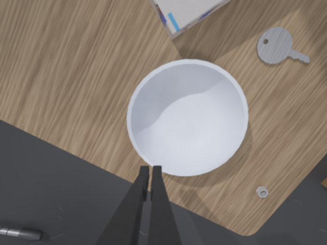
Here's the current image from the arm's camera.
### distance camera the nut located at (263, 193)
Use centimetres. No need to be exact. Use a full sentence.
From the viewpoint of this photo, the nut located at (263, 193) is 19 centimetres away.

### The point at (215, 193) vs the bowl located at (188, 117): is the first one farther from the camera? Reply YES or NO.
YES.

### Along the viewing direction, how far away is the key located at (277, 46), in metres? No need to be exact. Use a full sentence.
The camera sees the key located at (277, 46) at a depth of 0.15 metres.

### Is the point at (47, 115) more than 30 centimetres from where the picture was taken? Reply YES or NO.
NO.

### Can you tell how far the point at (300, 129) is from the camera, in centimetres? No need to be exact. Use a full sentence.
In this image, the depth of the point at (300, 129) is roughly 18 centimetres.

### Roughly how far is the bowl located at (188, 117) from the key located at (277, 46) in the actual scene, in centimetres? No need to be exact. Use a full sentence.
The direct distance between the bowl located at (188, 117) and the key located at (277, 46) works out to 9 centimetres.

